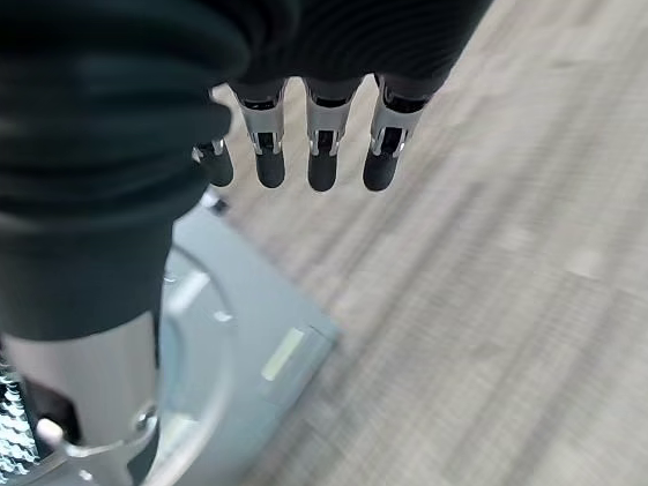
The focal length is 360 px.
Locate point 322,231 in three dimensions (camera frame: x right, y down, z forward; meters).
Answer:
(-0.004, -0.025, 0.829)

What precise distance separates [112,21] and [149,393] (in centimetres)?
6.8

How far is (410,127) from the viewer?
14.4 cm

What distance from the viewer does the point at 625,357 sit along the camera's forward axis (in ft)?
1.719

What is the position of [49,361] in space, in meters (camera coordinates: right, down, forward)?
(-0.046, 0.020, 0.056)

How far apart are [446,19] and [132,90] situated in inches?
2.46

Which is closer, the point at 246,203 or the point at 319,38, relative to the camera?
the point at 319,38

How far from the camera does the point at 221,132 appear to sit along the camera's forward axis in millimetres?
71

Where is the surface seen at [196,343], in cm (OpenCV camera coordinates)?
(-15.2, 12.0, 41.6)

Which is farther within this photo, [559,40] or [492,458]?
[559,40]

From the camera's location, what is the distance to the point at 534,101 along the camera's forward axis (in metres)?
0.789

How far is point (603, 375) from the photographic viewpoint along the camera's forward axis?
1.712 feet

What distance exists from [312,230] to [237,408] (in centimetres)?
44.6

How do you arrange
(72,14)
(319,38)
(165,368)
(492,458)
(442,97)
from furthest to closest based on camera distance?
(442,97) → (492,458) → (165,368) → (319,38) → (72,14)

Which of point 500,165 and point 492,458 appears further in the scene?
point 500,165

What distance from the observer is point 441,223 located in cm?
73.2

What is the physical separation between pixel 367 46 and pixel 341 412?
637 millimetres

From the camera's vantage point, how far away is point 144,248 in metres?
0.060

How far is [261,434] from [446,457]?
0.285 meters

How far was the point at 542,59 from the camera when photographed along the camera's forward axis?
82.9 cm

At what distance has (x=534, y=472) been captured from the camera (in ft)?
1.617

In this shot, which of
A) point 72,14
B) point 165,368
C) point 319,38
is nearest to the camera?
point 72,14

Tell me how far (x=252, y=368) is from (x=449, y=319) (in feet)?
1.140
